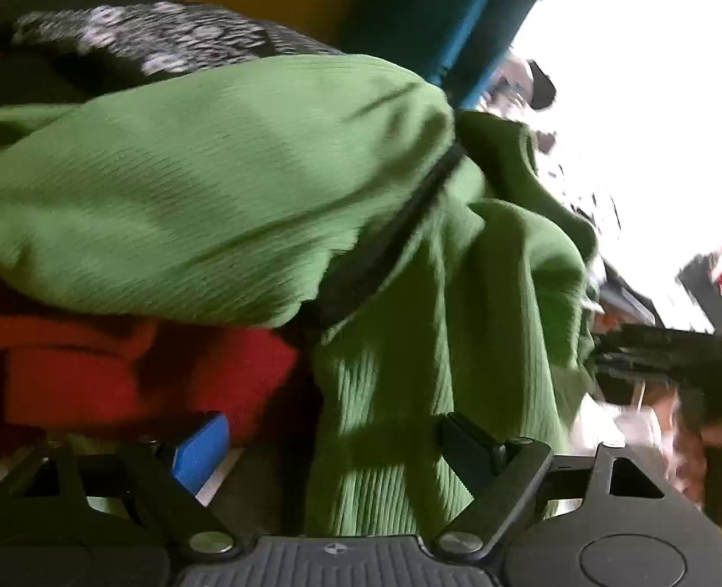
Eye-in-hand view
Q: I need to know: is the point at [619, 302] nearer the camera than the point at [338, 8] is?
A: no
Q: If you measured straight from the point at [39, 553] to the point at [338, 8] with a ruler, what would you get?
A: 44.9 centimeters
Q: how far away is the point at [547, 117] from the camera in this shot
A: 104.7 centimeters
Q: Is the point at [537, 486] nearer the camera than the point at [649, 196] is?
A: yes
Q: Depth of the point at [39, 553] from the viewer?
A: 4.1 centimeters
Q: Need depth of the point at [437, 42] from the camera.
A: 33.9 centimeters
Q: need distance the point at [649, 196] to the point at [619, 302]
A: 77.9 centimeters
